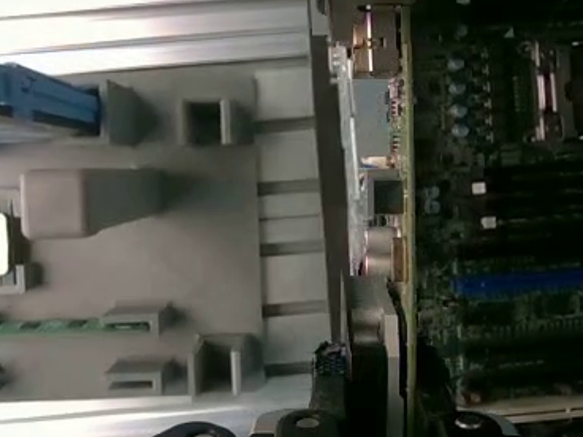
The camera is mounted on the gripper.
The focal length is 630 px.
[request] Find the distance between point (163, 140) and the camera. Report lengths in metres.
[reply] In this image, the depth of point (163, 140) is roughly 0.407 m.
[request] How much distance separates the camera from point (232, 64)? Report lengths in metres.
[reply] Point (232, 64) sits 0.404 m from the camera.
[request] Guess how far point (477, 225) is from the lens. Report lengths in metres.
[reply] The range from the camera to point (477, 225) is 0.379 m.
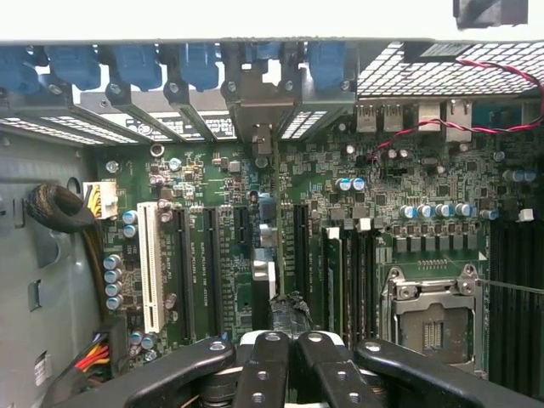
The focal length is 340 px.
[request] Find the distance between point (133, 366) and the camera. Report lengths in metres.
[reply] In this image, the depth of point (133, 366) is roughly 0.231 m.
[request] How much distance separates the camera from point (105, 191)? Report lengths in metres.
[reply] Point (105, 191) sits 0.209 m from the camera.
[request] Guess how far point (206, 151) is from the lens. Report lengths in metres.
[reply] The range from the camera to point (206, 151) is 0.226 m.
